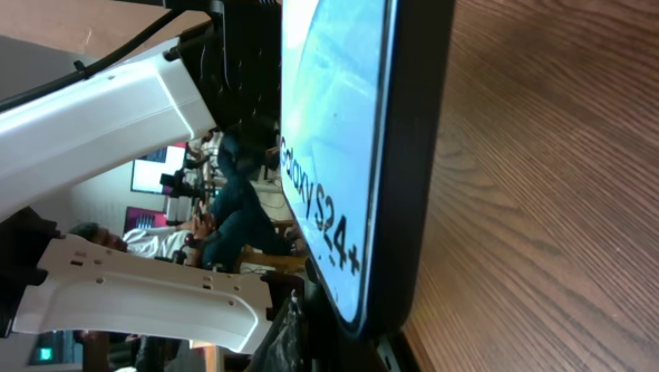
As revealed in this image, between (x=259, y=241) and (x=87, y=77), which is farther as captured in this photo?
(x=259, y=241)

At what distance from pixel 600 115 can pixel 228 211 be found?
6.494 ft

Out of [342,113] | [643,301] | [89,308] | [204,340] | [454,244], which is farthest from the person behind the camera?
[454,244]

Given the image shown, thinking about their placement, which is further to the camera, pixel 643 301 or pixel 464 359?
pixel 464 359

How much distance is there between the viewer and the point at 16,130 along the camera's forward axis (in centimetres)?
21.0

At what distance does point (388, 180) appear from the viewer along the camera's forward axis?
0.134 feet

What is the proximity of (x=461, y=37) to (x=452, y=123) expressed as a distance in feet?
0.327

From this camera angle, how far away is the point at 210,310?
328 mm

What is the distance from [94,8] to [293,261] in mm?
1717

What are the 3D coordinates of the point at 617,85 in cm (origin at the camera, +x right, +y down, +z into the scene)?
(20.4, -7.1, 25.3)

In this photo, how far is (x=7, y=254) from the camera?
0.257m

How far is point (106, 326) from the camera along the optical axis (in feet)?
0.968

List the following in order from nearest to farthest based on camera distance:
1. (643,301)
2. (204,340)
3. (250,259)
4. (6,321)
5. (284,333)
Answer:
(284,333) < (643,301) < (6,321) < (204,340) < (250,259)

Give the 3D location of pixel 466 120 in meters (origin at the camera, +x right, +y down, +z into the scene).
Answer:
(0.144, -0.069, 0.380)

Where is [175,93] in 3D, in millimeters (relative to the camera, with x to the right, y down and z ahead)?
(-94, -56, 219)

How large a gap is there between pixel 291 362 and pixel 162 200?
9.797 feet

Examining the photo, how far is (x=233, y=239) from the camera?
1.854 metres

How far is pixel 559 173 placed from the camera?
281 mm

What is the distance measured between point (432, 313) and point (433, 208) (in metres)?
0.113

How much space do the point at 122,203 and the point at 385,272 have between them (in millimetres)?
3069

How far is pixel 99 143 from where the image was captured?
0.226 metres

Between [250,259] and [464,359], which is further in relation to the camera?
[250,259]

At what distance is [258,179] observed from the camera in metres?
3.531
